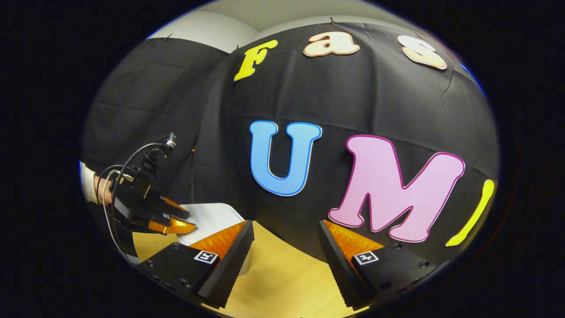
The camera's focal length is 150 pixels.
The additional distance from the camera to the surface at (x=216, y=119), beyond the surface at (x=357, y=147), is 43.9 centimeters.
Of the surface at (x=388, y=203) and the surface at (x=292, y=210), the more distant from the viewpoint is the surface at (x=292, y=210).
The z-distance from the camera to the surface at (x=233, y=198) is 86.4 centimeters.
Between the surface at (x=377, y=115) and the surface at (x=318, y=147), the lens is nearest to the surface at (x=377, y=115).
